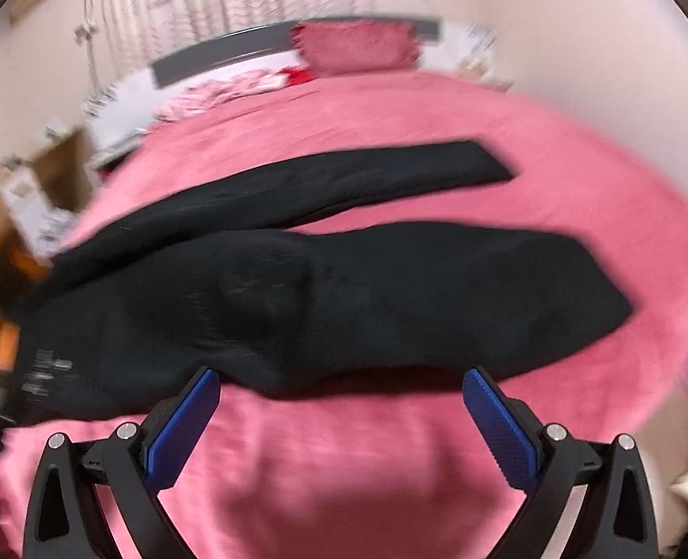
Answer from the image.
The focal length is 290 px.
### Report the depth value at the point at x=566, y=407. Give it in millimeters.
The depth is 164 millimeters.

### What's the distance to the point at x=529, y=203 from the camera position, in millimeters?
About 336 millimeters.

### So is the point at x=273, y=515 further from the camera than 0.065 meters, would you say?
Yes.

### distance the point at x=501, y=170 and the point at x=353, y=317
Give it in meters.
Somewhere around 0.358 meters.

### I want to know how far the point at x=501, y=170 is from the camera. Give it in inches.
14.9 inches, roughly.

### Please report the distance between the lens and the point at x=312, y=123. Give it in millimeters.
The depth is 628 millimeters.

